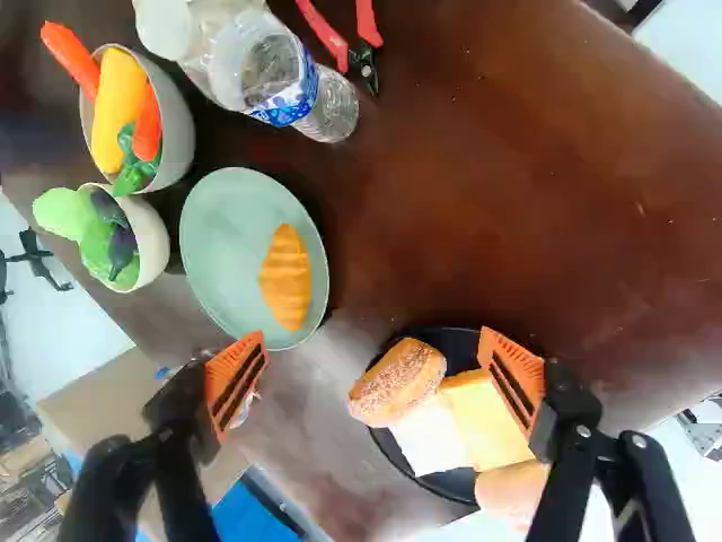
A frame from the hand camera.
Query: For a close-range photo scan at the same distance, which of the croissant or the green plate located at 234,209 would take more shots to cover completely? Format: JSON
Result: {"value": "the green plate"}
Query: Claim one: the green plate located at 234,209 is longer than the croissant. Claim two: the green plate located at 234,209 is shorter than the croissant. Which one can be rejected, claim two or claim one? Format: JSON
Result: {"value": "claim two"}
